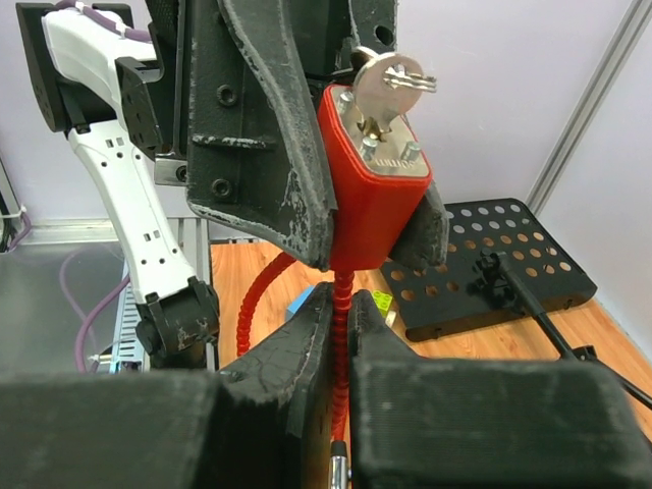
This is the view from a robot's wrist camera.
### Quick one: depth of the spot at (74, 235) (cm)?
75.6 centimetres, roughly.

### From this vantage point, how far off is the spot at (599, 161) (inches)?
The spot at (599, 161) sits about 32.1 inches away.

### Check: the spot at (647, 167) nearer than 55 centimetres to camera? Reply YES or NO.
NO

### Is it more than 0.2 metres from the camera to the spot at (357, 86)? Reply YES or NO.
NO

